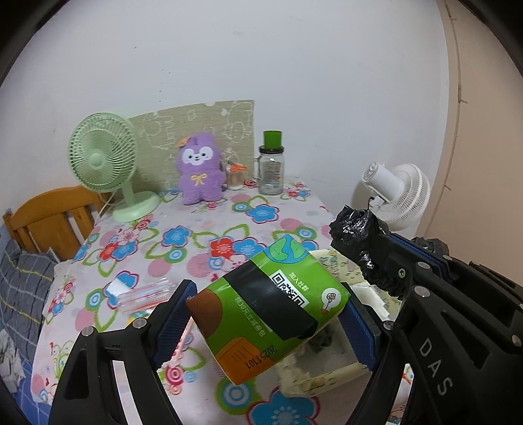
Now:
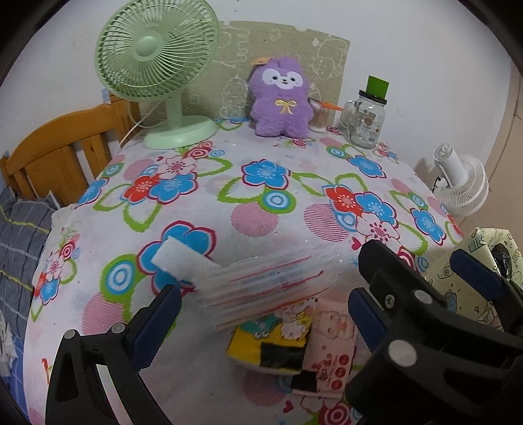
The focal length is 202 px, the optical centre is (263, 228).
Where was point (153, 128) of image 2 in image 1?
[117, 206]
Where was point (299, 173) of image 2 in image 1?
[198, 233]
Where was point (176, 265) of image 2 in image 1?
[116, 291]
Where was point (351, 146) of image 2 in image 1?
[260, 197]
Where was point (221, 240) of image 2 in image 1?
[141, 279]
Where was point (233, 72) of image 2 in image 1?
[167, 153]
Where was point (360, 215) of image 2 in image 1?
[229, 257]
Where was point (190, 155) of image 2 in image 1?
[137, 227]
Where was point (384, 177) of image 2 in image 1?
[275, 219]
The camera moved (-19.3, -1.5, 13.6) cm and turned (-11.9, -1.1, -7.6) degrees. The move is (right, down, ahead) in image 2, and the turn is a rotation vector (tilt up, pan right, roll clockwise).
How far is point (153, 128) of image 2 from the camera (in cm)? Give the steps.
In image 1: (117, 206)
Lens distortion: too large to triangulate
Estimated depth ≈ 37.8 cm
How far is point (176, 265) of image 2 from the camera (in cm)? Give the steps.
In image 1: (116, 291)
Lens distortion: too large to triangulate
Estimated depth ≈ 16.2 cm
